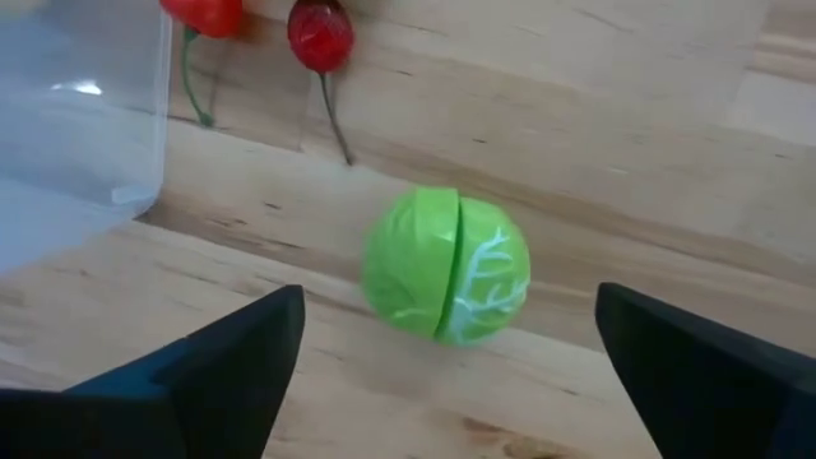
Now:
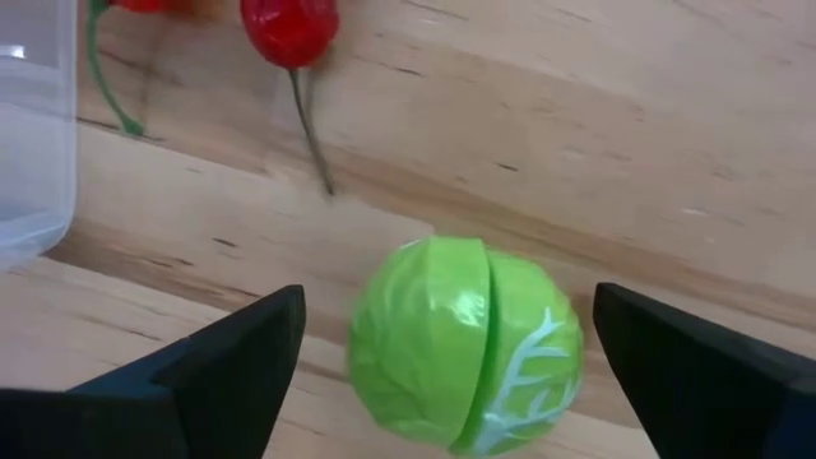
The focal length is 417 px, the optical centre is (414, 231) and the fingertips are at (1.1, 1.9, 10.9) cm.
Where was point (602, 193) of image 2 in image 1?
[550, 158]
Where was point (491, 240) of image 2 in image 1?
[469, 194]
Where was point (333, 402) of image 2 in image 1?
[351, 330]
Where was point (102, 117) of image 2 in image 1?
[186, 114]
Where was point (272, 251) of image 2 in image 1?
[306, 210]
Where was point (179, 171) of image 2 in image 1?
[238, 152]
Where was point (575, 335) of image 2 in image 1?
[518, 246]
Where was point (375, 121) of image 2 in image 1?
[381, 110]
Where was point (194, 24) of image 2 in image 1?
[252, 44]
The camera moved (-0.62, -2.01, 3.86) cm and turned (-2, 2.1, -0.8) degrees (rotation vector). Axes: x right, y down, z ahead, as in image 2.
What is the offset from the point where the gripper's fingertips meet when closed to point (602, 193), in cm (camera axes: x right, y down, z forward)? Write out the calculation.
Same point in image 1: (550, 158)
Lens distortion: small
Without the rotation = (550, 158) rotated by (2, -2.1, 0.8) degrees = (535, 146)
Disparity in x = 535 − 602 = -67 px
Pixels from centre = 535 − 414 = 121 px
Depth = (focal length × move right − pixels from centre × move ahead) ÷ disparity = (417 × (-0.62) − 121 × 3.86) ÷ (-67) = (-258.54 − 467.06) ÷ (-67) = -725.6 ÷ (-67) = 10.8 cm
Right of the camera = (x − centre x) × depth ÷ focal length = (602 − 414) × 10.8 ÷ 417 = 4.9 cm
Down from the camera = (y − centre y) × depth ÷ focal length = (193 − 231) × 10.8 ÷ 417 = -1.0 cm
Offset = (right, down, depth) − fingertips = (4.9, -1.0, 10.8) − (1.1, 1.9, 10.9) = (3.8, -2.9, -0.1) cm
Would closing now pinch that exact spot? no
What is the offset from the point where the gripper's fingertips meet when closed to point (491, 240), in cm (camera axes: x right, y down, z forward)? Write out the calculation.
Same point in image 1: (469, 194)
Lens distortion: small
Without the rotation = (469, 194) rotated by (2, -2.1, 0.8) degrees = (454, 180)
Disparity in y = 180 − 240 = -60 px
Pixels from centre = 180 − 231 = -51 px
Depth = (focal length × move down − pixels from centre × move ahead) ÷ disparity = (417 × (-2.01) − (-51) × 3.86) ÷ (-60) = (-838.17 − (-196.86)) ÷ (-60) = -641.31 ÷ (-60) = 10.7 cm
Right of the camera = (x − centre x) × depth ÷ focal length = (491 − 414) × 10.7 ÷ 417 = 2.0 cm
Down from the camera = (y − centre y) × depth ÷ focal length = (240 − 231) × 10.7 ÷ 417 = 0.2 cm
Offset = (right, down, depth) − fingertips = (2.0, 0.2, 10.7) − (1.1, 1.9, 10.9) = (0.9, -1.7, -0.2) cm
Would closing now pinch that exact spot? maybe
